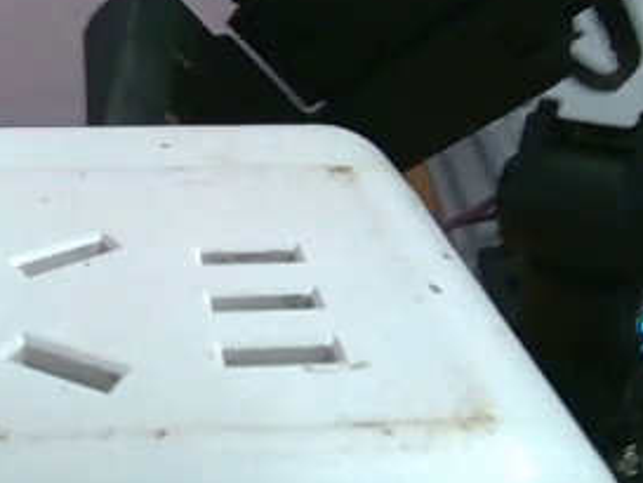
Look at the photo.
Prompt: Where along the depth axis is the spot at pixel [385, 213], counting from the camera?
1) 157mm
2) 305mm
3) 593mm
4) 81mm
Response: 4

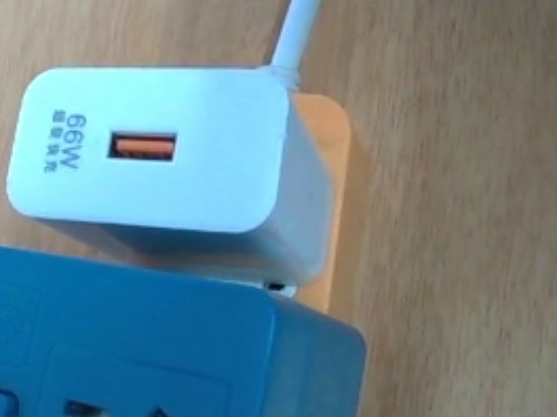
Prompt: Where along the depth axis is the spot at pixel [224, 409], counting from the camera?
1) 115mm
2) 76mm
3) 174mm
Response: 1

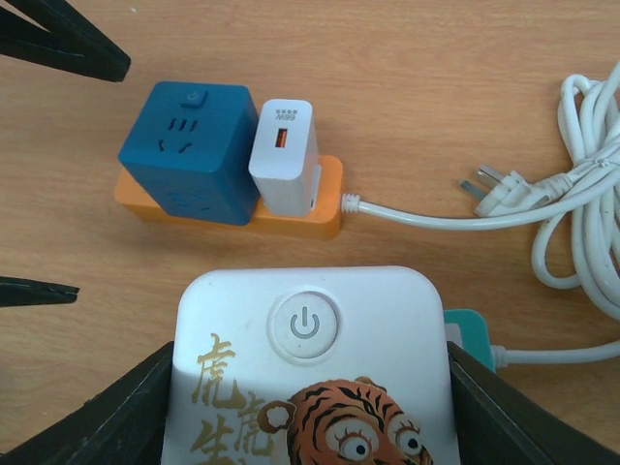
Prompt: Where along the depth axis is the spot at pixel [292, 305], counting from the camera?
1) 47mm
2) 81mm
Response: 2

